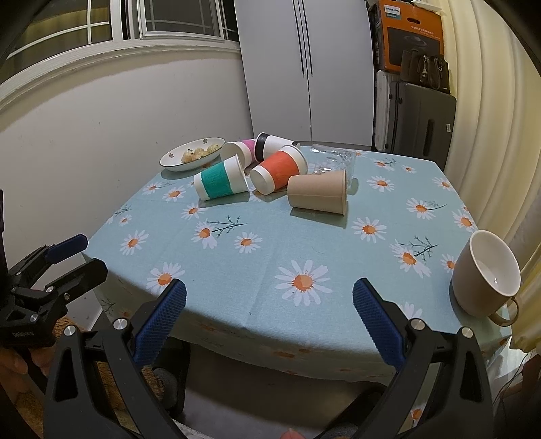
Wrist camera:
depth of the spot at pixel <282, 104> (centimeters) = 144.6
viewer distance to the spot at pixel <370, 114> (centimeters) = 128.0
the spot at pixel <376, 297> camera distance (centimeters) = 8.7
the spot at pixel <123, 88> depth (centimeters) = 53.6
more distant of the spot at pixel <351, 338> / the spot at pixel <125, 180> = spot at pixel <125, 180>
